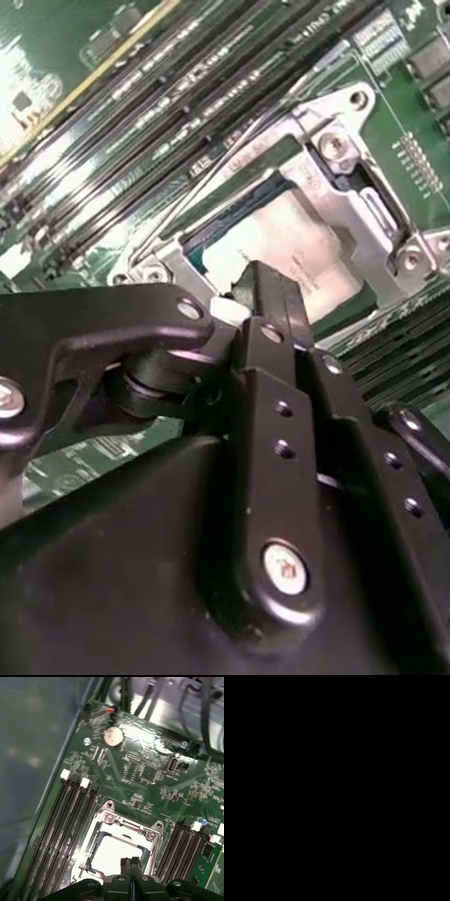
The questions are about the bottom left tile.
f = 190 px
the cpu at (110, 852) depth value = 185 mm
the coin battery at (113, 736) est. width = 20 mm
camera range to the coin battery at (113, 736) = 187 mm
